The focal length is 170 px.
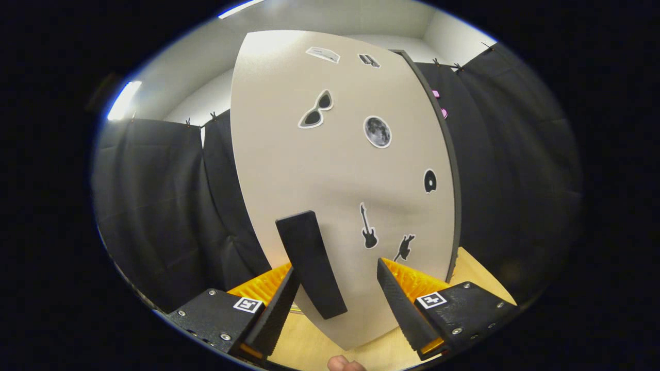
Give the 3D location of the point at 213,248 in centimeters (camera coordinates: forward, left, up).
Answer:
(77.8, 73.8, -39.3)

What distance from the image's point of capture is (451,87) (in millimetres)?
633

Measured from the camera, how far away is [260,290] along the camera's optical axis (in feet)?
0.29

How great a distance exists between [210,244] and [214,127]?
2.909ft

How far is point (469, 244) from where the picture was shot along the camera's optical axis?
746 mm

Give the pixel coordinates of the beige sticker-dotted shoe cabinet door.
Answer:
(330, 169)

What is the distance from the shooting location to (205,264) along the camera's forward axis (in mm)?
714

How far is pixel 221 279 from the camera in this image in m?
0.74

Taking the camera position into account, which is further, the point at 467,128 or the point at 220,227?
the point at 220,227

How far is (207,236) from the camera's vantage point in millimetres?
775

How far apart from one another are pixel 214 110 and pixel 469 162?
174.7cm

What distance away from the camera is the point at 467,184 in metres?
0.72

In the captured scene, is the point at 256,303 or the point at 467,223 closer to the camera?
the point at 256,303

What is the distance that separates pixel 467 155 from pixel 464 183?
0.18 m

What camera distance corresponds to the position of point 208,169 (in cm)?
86.2

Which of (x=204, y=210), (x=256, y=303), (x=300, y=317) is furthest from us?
(x=204, y=210)

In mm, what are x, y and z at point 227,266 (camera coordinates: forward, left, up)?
(791, 663, -527)

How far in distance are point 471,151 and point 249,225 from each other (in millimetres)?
1346
